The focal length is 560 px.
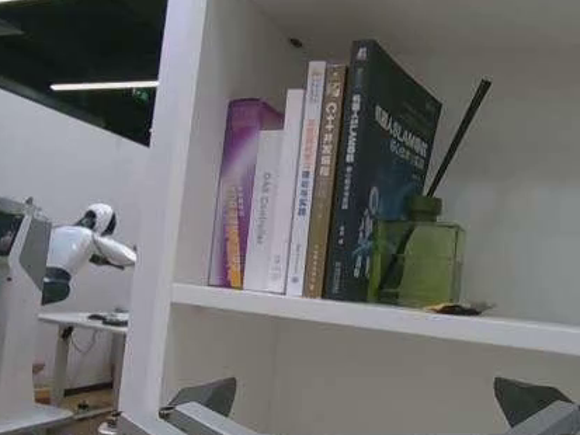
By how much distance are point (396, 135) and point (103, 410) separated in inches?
144.99

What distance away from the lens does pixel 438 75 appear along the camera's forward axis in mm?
696

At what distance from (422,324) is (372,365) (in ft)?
0.858

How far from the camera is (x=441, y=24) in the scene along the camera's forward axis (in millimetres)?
628

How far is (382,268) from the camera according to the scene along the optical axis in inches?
22.27

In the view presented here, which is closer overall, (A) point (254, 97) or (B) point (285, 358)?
(A) point (254, 97)

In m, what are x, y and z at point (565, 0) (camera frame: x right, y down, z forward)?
(0.272, -0.215, 0.539)

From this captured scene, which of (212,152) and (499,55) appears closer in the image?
(212,152)

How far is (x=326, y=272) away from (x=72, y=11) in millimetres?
6611

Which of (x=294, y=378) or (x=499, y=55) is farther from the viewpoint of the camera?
(x=294, y=378)

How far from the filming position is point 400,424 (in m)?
0.650

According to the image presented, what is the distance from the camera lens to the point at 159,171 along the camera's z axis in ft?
2.747

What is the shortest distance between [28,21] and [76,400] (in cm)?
451.1

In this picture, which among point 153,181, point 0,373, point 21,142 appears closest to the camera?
point 153,181

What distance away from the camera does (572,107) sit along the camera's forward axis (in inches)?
24.43

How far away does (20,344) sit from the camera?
2582mm

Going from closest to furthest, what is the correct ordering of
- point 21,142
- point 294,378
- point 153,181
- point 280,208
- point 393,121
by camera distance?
point 280,208
point 393,121
point 294,378
point 153,181
point 21,142

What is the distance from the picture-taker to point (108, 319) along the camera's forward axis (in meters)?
3.514

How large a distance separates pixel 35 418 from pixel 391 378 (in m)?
2.510

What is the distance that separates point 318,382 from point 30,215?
2.295m

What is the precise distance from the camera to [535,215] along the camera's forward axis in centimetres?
62.0

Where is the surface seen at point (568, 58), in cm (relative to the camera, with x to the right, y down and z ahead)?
(32.4, -18.6, 63.1)

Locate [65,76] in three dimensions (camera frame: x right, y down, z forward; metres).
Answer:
(-2.858, -1.790, 7.467)
